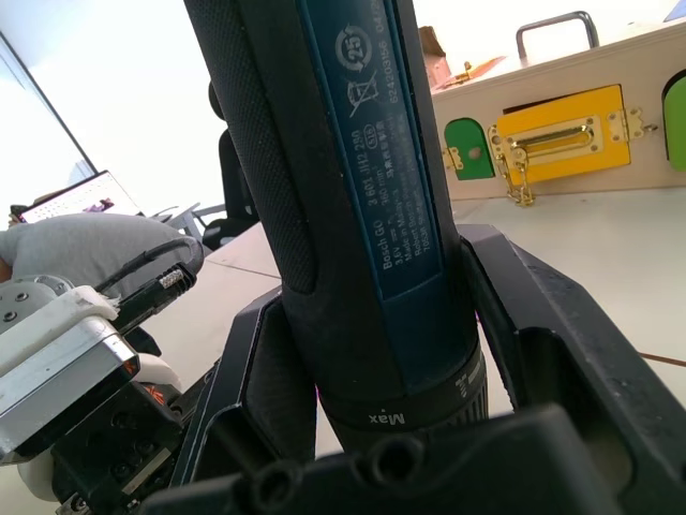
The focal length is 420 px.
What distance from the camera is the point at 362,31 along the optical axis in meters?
0.06

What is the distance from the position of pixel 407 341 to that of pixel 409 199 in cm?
2.5

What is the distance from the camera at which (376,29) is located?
0.198 feet

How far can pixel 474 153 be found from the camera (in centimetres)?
44.3

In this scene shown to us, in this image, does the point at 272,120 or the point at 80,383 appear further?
the point at 80,383

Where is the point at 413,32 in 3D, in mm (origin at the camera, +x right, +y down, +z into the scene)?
(11, -34, 64)

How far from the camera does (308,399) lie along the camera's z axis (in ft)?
0.28

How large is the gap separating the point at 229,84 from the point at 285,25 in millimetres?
12

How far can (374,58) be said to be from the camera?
0.200 ft

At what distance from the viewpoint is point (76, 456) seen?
0.13m

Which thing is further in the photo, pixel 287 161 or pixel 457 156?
pixel 457 156

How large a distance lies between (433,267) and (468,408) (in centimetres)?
3.3

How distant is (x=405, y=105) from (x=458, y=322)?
0.132ft

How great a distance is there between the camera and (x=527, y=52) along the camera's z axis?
42.0 centimetres

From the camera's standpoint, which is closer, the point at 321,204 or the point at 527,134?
the point at 321,204

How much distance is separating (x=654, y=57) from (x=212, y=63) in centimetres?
37.4

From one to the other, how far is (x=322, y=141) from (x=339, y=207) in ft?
0.03

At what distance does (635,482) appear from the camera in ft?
0.20

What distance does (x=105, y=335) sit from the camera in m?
0.11

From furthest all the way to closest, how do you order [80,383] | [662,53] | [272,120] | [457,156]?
[457,156]
[662,53]
[80,383]
[272,120]

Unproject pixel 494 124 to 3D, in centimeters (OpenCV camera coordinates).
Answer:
(14.7, -12.5, 40.9)

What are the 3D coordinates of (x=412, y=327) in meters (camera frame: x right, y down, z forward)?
(0.012, 0.013, 0.074)

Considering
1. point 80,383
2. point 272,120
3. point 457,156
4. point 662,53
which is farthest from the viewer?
point 457,156
